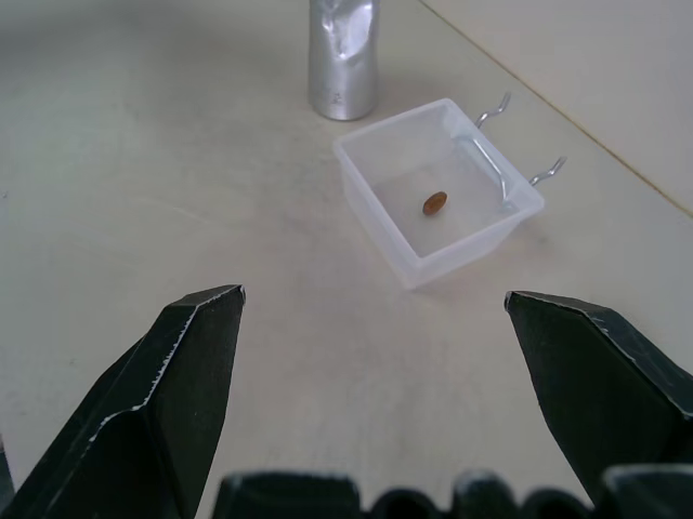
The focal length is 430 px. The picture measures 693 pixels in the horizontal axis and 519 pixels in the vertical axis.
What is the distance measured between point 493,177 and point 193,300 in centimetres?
33.6

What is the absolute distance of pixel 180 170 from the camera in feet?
1.232

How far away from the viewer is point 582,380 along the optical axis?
0.076 metres

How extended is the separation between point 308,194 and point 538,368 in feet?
0.983

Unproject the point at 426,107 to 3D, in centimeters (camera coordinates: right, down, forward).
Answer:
(6.7, -12.1, 33.8)

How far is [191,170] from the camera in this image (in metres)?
0.376

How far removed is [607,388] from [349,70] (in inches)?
13.89

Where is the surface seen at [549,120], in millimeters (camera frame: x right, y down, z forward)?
(210, -140, 427)

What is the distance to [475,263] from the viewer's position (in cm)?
33.8

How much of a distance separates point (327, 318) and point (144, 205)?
18.2 cm

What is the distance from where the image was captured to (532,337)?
9.4cm

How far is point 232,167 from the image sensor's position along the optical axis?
0.381 meters

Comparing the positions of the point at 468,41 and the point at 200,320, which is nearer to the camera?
the point at 200,320

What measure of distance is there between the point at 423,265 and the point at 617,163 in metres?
0.255

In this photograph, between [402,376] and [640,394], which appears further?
[402,376]

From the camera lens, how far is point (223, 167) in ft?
1.247

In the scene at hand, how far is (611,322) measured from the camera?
7.4cm

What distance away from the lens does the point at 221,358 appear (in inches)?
3.42

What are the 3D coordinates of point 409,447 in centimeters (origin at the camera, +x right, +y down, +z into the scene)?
(4.3, 11.7, 26.4)

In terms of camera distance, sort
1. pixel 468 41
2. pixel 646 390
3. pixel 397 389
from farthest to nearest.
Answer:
pixel 468 41, pixel 397 389, pixel 646 390

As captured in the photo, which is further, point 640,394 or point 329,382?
point 329,382

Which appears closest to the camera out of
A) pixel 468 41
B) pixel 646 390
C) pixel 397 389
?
pixel 646 390
